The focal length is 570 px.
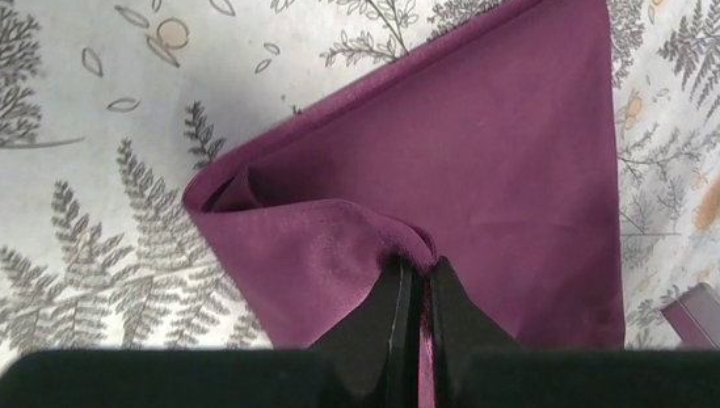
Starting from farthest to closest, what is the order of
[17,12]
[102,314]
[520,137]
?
1. [520,137]
2. [102,314]
3. [17,12]

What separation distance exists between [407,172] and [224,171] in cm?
6.6

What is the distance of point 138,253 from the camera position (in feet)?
0.55

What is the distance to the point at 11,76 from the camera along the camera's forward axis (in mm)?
132

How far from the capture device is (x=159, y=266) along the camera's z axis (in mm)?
172

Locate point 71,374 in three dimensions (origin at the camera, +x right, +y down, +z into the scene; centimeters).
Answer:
(-1.7, 1.0, 3.6)

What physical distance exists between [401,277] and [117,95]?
0.08 metres

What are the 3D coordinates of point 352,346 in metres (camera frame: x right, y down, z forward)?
(-0.001, 0.021, 0.085)

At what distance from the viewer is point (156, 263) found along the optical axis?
0.17 meters

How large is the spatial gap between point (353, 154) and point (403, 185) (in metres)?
0.03

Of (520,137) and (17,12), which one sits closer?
(17,12)

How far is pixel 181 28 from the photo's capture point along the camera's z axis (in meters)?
0.14

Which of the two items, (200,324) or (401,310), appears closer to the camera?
(401,310)

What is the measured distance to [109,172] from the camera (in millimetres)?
152

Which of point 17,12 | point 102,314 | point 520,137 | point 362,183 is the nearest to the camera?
point 17,12

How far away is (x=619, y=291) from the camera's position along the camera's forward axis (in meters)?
0.29

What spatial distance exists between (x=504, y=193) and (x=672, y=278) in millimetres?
224

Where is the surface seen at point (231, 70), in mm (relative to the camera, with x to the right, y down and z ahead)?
(-34, -36, 155)

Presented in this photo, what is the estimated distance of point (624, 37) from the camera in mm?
231

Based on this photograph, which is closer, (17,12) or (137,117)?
(17,12)

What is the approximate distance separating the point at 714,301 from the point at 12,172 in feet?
0.79

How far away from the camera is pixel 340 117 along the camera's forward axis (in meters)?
0.18
